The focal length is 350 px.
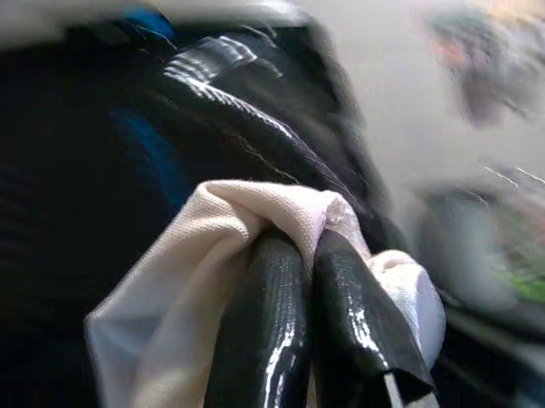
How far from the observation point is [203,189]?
95 mm

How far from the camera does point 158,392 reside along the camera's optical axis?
0.093 m

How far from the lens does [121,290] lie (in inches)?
3.83

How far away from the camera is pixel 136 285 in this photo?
0.312 feet

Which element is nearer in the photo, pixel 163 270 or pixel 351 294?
pixel 351 294

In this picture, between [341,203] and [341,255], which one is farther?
[341,203]

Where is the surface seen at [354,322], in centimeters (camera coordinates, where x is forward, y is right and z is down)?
(5.9, 1.3, 2.0)

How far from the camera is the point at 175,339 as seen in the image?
0.094 metres

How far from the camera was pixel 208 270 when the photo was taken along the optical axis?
0.090m

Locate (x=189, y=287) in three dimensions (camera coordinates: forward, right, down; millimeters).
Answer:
(93, -23, 22)

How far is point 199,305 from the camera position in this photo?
94 millimetres

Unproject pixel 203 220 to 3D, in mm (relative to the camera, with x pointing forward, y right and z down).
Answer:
(90, -19, 4)

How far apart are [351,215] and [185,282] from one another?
52 mm

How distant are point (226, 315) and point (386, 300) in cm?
3.0

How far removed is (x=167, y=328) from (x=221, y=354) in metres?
0.042

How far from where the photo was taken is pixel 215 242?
8.9 centimetres

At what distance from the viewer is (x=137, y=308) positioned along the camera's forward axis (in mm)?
97

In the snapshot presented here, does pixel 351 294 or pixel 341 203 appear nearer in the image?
pixel 351 294
